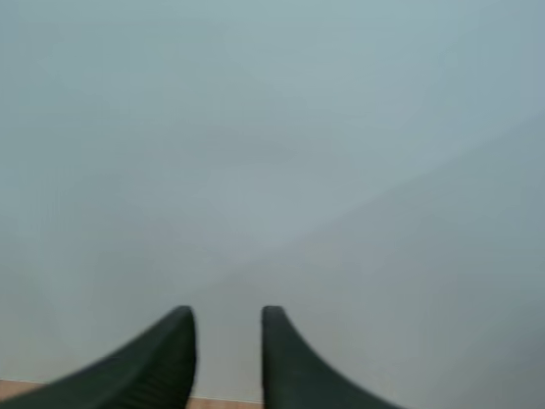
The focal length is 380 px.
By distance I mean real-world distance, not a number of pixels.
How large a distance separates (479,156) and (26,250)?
43.4cm

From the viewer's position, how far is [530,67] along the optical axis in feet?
0.808

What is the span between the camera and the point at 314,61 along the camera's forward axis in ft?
0.834

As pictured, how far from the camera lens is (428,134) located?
10.98 inches

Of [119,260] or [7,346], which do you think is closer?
[119,260]

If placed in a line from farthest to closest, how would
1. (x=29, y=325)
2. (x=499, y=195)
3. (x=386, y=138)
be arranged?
1. (x=29, y=325)
2. (x=499, y=195)
3. (x=386, y=138)

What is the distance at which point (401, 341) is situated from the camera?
1.409 feet

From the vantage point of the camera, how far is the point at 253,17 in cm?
24.1

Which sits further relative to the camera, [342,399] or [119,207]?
[119,207]

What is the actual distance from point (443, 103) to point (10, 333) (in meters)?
0.583

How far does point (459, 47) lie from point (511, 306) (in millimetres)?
275

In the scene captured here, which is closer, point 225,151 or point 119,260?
point 225,151

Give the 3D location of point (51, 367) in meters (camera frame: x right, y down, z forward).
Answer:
(-0.328, 0.241, 0.548)

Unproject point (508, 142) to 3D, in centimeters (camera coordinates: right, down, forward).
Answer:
(17.2, -4.5, 27.7)

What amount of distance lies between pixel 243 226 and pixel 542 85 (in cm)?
24.5

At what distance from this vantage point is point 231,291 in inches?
15.83

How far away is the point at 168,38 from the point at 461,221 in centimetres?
27.0

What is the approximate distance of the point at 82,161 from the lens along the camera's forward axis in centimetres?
31.7

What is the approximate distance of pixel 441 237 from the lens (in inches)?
13.19

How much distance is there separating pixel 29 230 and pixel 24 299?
0.128m

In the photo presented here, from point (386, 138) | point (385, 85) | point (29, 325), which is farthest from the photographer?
point (29, 325)

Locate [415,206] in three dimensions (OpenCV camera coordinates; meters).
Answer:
(0.119, 0.002, 0.317)

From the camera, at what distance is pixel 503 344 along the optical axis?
41.7 centimetres
